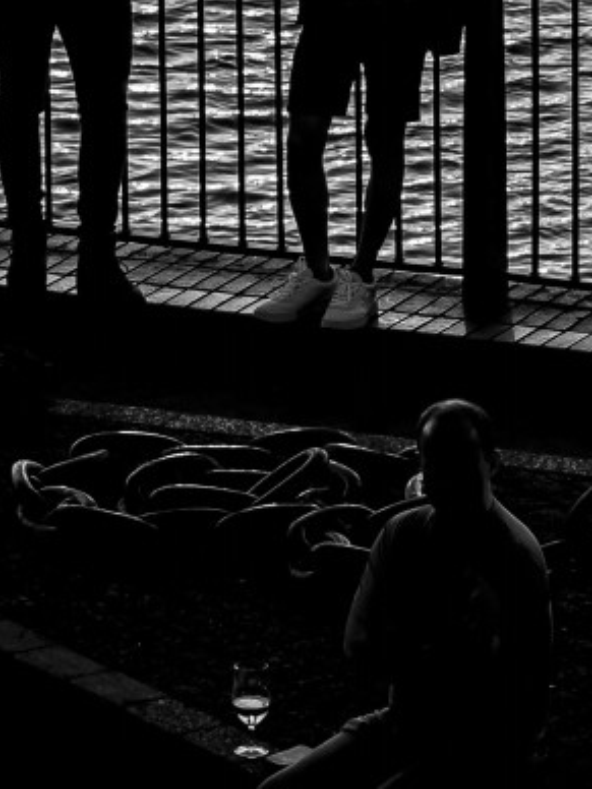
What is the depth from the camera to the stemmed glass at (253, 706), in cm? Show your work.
Opposite edges: (250, 666), (250, 758)
Real span parallel to the image plane ≈ 18.9 cm
Apparent span = 758 - 666 = 92 px
Focal length ≈ 7180 px
Distance = focal length * real span / apparent span = 7180 * 18.9 / 92 = 1475.0 cm
